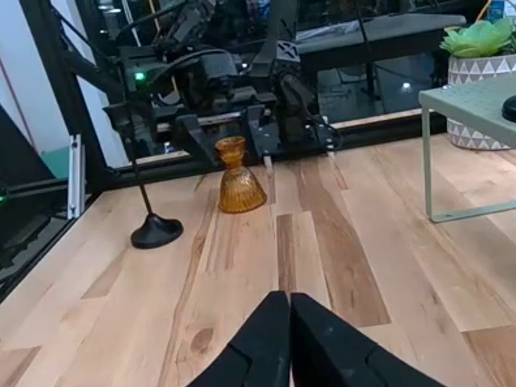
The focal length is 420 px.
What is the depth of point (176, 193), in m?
0.71
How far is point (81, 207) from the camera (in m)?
0.72
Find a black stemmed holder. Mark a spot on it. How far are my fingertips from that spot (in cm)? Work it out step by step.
Where the fingertips would meet: at (296, 307), depth ≈ 10.9 cm
Black stemmed holder: at (132, 115), depth ≈ 53.5 cm
Forward = object depth - fingertip depth = 53.5 - 10.9 = 42.6 cm
Right of the fingertips ≈ -16.7 cm
Down from the fingertips ≈ -17.1 cm
Distance = √(forward² + right² + down²) = √(42.6² + (-16.7)² + (-17.1)²) = 48.8 cm
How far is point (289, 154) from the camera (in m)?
0.75
